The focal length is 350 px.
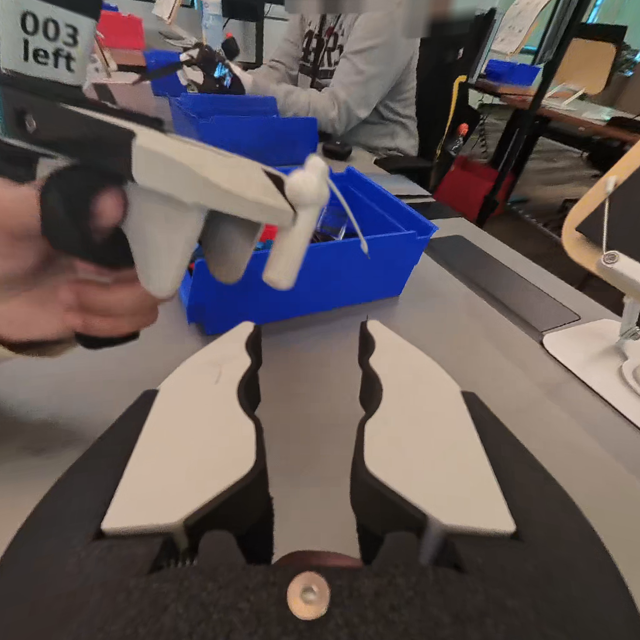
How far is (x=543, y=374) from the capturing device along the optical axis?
0.41 m

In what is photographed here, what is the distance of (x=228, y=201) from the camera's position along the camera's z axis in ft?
0.40

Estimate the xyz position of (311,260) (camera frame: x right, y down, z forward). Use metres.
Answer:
(-0.009, -0.058, 0.368)

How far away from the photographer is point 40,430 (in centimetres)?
27.3

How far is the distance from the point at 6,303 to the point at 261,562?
0.22 m

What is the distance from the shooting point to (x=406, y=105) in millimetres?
1211

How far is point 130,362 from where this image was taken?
339 mm

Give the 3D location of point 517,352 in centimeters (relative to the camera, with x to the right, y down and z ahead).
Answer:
(23.9, 4.3, 43.1)

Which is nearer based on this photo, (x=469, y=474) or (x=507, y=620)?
(x=507, y=620)

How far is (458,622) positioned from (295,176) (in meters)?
0.12

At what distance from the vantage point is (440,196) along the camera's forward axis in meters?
2.71

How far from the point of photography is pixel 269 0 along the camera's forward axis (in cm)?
315.4

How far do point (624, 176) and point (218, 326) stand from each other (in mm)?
434

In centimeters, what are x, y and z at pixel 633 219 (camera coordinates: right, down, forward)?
(29.4, -9.1, 34.7)

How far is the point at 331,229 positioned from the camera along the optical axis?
1.817 ft

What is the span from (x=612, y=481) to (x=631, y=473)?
0.084ft

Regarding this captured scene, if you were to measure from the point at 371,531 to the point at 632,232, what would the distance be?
0.36 m

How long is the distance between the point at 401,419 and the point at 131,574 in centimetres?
6.0

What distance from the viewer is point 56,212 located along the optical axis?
5.05 inches
